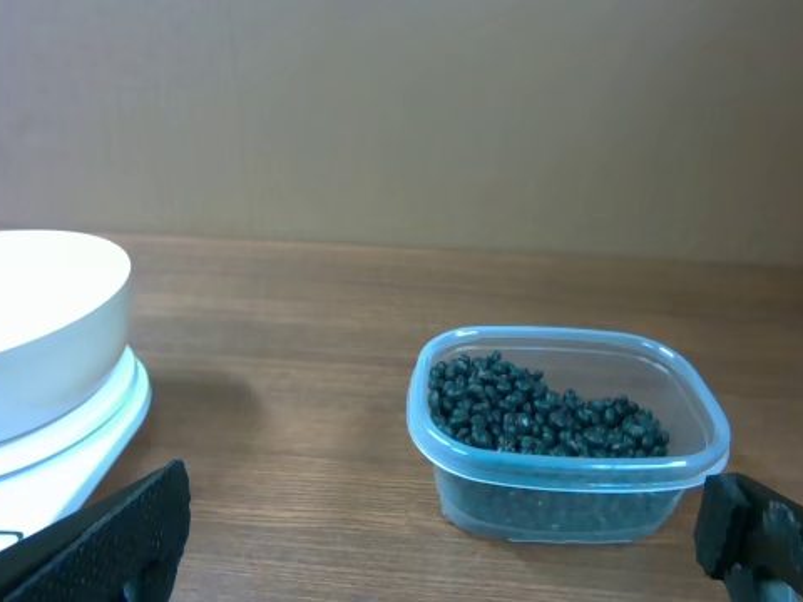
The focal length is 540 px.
Input: To center the gripper on the white scale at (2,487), go left or right?
Output: left
Input: How far is the white bowl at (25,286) from my fingertips?
Output: 0.391 m
Input: Estimate how far from the lens the white scale is.
Output: 0.273 m
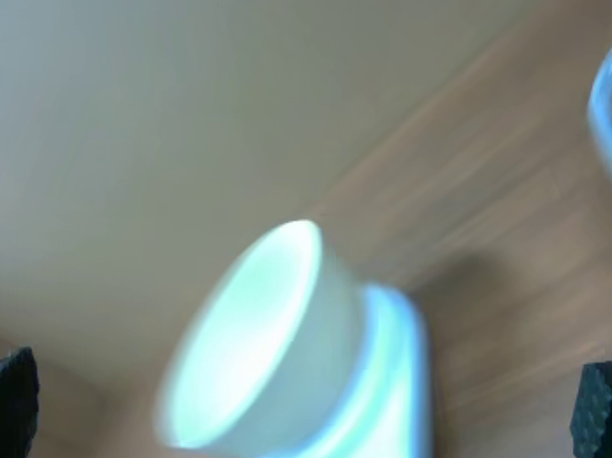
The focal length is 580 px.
Input: To center the gripper on the white scale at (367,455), go left or right?
Output: right
Input: How far is the white bowl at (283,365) from my fingertips?
Output: 0.228 m
Input: Estimate how far from the lens the white scale is.
Output: 0.325 m
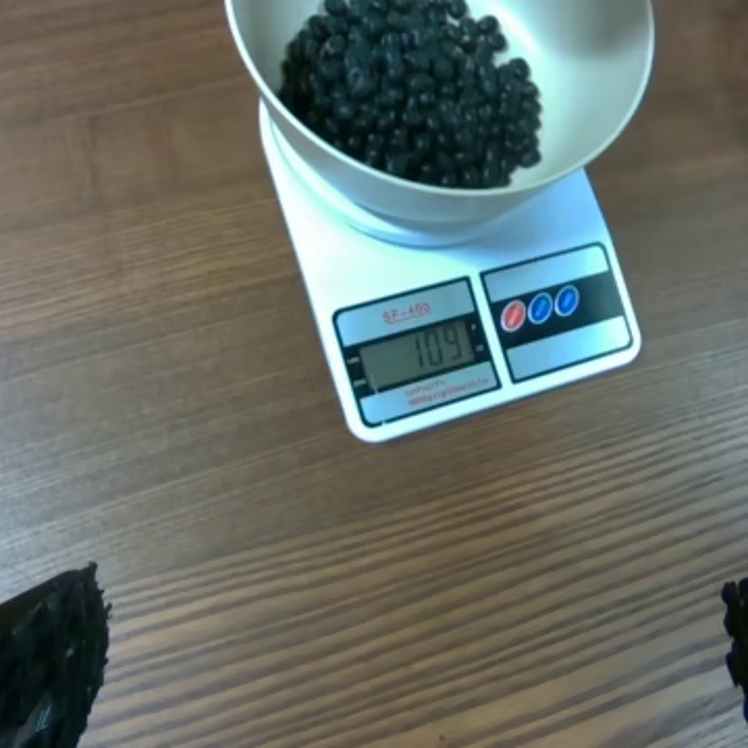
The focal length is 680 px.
Input: To center the gripper on the scale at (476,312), go left or right?
Output: right
Input: How far is the display at (429,352) from my fingertips?
Output: 0.222 m
Input: Estimate how far from the lens the scale is.
Output: 0.319 m
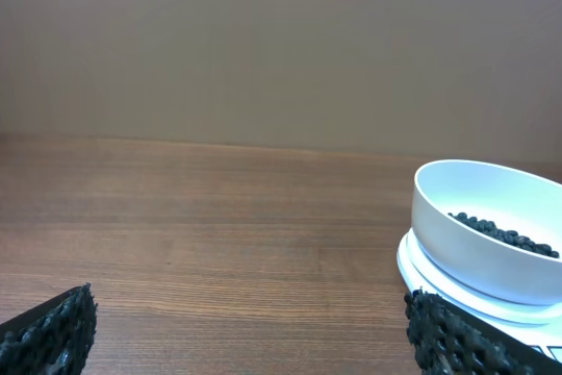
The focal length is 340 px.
Input: To center the gripper on the scale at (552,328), go left or right?
Output: right
Input: How far is the white bowl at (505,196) from my fingertips?
Output: 0.377 m
Input: Estimate how far from the lens the scale is.
Output: 0.274 m
